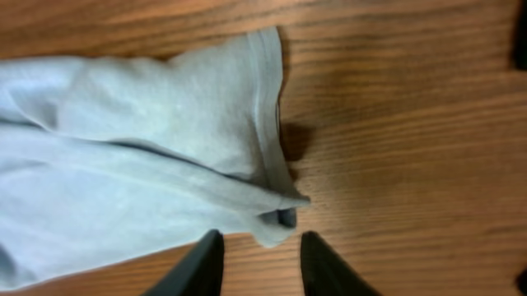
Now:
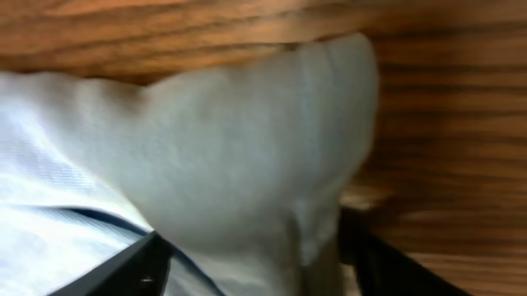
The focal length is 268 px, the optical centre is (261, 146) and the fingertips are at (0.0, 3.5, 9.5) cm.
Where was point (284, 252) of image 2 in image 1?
[249, 137]
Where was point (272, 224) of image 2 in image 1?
[242, 119]
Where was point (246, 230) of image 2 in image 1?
[230, 121]
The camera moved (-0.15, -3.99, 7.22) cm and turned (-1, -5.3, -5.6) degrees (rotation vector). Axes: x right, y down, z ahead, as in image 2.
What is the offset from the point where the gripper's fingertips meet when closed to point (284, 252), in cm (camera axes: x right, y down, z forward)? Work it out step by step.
Same point in image 1: (249, 137)
Lens distortion: small
Corrected for the turn = (249, 137) rotated by (1, 5.3, 5.6) degrees = (275, 132)
Disparity in y = 132 − 252 = -120 px
Pixels from centre = 132 − 146 = -14 px
Depth = (focal length × move down − pixels from centre × move ahead) / disparity = (268 × (-3.99) − (-14) × 7.22) / (-120) = (-1069.32 − (-101.08)) / (-120) = -968.24 / (-120) = 8.1 cm
Right of the camera = (x − centre x) × depth / focal length = (284 − 261) × 8.1 / 268 = 0.7 cm
Down from the camera = (y − centre y) × depth / focal length = (252 − 146) × 8.1 / 268 = 3.2 cm
From the fingertips = (right, down, depth) − fingertips = (0.7, 3.2, 8.1) − (0.0, 3.5, 9.5) = (0.7, -0.3, -1.4) cm
Would closing now pinch that exact spot? yes
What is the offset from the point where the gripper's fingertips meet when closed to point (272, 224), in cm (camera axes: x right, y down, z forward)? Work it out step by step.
Same point in image 1: (242, 119)
Lens distortion: small
Corrected for the turn = (242, 119) rotated by (1, 5.3, 5.6) degrees = (270, 114)
Disparity in y = 114 − 224 = -110 px
Pixels from centre = 114 − 146 = -32 px
Depth = (focal length × move down − pixels from centre × move ahead) / disparity = (268 × (-3.99) − (-32) × 7.22) / (-110) = (-1069.32 − (-231.04)) / (-110) = -838.28 / (-110) = 7.6 cm
Right of the camera = (x − centre x) × depth / focal length = (272 − 261) × 7.6 / 268 = 0.3 cm
Down from the camera = (y − centre y) × depth / focal length = (224 − 146) × 7.6 / 268 = 2.2 cm
From the fingertips = (right, down, depth) − fingertips = (0.3, 2.2, 7.6) − (0.0, 3.5, 9.5) = (0.3, -1.3, -1.9) cm
Would closing now pinch that exact spot? no
